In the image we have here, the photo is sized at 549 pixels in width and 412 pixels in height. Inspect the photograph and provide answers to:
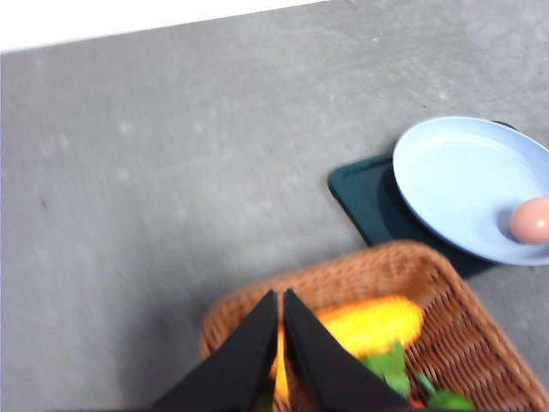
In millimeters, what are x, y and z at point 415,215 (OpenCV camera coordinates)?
(130, 10, 391)

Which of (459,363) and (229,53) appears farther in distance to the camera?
(229,53)

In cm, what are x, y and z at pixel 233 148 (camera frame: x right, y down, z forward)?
(-6.0, -6.6, 45.3)

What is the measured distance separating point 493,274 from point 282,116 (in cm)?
29.7

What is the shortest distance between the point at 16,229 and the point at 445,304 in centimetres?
38.4

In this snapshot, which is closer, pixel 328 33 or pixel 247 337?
pixel 247 337

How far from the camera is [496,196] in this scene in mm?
436

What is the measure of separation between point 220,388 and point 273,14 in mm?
677

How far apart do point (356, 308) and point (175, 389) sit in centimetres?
23.3

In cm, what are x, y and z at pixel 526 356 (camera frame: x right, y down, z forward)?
(20.6, 12.9, 33.4)

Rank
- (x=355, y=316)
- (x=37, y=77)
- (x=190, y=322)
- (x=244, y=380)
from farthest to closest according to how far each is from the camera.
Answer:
(x=37, y=77) > (x=190, y=322) > (x=355, y=316) > (x=244, y=380)

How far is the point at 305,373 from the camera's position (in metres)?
0.079

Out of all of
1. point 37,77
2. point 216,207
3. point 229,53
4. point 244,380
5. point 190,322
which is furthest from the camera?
point 229,53

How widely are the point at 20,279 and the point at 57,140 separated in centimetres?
17.2

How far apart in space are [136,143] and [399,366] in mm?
353

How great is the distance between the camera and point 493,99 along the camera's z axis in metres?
0.560

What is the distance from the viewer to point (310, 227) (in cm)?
39.5

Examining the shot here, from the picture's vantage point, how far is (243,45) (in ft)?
1.929

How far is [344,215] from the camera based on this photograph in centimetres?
40.9

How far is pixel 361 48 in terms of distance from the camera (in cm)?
61.0

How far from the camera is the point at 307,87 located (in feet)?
1.766

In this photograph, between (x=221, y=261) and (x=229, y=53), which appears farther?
(x=229, y=53)

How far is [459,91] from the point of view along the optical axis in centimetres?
56.4
